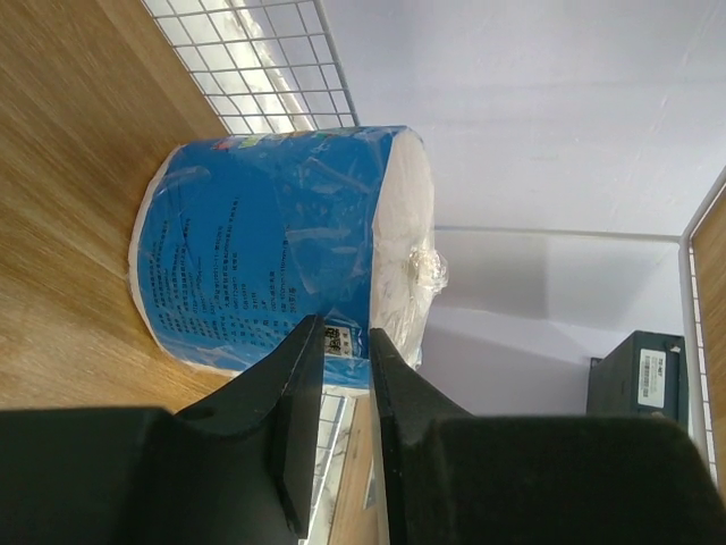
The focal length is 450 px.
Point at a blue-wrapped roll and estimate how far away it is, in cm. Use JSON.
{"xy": [262, 250], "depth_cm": 15.1}
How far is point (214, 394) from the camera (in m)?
0.084
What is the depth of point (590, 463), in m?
0.031
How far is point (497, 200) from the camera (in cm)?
40.1
